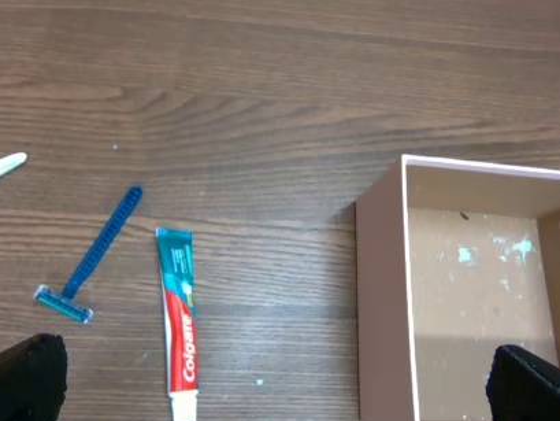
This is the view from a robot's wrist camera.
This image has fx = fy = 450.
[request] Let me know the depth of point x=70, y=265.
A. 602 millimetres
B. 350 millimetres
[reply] B
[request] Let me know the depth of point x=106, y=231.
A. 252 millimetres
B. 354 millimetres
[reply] B
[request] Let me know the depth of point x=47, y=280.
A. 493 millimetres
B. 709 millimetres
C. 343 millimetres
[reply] C
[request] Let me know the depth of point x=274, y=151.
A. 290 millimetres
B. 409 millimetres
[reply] B
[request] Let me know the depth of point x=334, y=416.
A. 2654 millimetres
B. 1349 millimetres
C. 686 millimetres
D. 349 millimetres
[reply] D
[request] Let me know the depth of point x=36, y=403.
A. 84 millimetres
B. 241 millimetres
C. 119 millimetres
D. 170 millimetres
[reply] A
